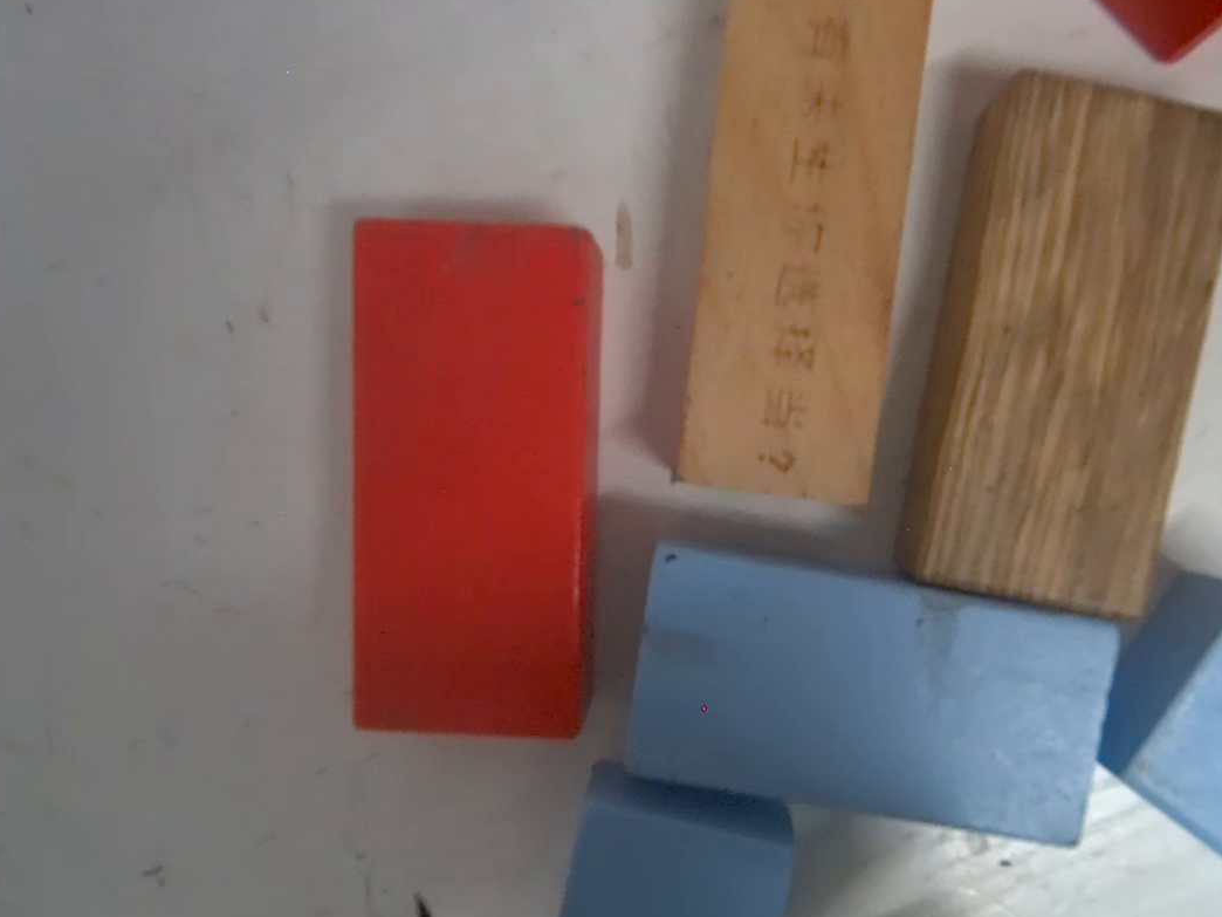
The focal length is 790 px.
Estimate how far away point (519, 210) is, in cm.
10.9
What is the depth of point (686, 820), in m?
0.10
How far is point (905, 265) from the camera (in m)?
0.11
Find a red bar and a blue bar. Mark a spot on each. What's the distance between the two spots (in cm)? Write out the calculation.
Red bar: pixel (468, 472), depth ≈ 9.9 cm
Blue bar: pixel (872, 689), depth ≈ 10.2 cm
Offset in the image plane ≈ 5.8 cm
Depth offset = 10.2 - 9.9 = 0.3 cm
Distance = √(offset in the image plane² + depth offset²) = √(5.8² + 0.3²) = 5.8 cm
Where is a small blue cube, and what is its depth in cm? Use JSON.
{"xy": [661, 905], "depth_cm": 10.4}
